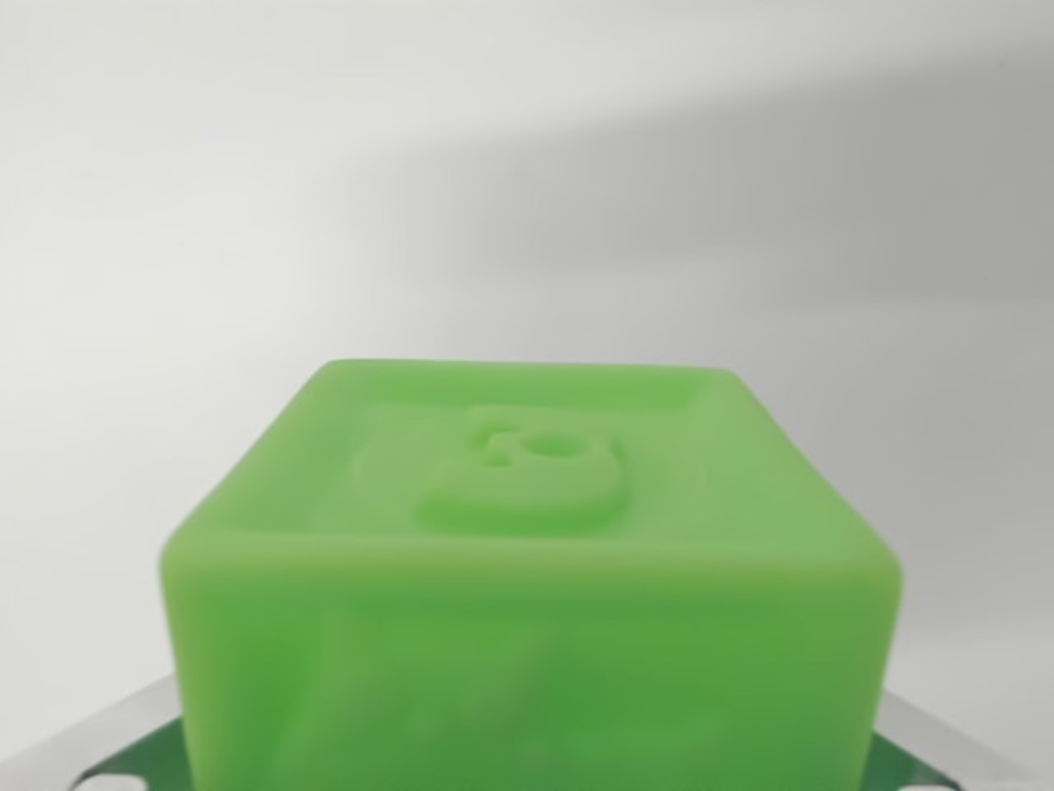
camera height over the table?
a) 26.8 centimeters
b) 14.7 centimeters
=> a
